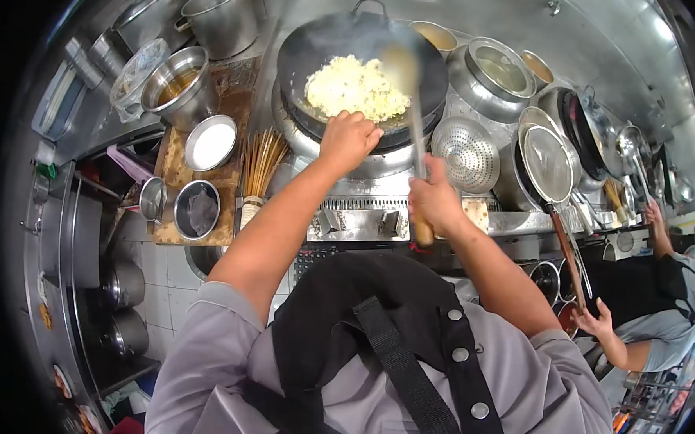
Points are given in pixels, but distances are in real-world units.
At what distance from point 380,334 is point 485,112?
864mm

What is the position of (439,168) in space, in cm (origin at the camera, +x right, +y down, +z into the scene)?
(15.0, -8.0, 36.9)

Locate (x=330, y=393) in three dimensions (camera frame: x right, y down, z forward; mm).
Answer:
(-16, 128, 141)

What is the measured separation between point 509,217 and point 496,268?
17.50 inches

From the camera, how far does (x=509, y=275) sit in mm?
276

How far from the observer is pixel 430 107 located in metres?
0.481

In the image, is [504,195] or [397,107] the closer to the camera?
[397,107]

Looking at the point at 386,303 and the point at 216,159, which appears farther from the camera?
the point at 216,159

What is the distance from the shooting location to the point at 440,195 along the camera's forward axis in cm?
33.3

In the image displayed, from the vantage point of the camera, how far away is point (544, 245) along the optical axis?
140.8 cm

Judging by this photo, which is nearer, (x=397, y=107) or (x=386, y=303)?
(x=386, y=303)

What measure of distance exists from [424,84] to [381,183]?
1.900ft

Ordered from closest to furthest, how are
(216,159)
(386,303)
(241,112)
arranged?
(386,303), (216,159), (241,112)

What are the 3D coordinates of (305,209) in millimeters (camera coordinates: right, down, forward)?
(-62, -11, 353)

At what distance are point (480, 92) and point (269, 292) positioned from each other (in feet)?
2.856

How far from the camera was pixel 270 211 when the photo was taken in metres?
0.309

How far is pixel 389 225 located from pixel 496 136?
509 mm

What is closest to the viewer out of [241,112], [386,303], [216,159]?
[386,303]

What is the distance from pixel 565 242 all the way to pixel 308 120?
0.757m

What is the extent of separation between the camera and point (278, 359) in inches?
6.37

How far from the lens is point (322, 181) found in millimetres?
376

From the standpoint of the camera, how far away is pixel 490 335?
0.177 metres

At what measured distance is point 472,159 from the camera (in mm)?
659
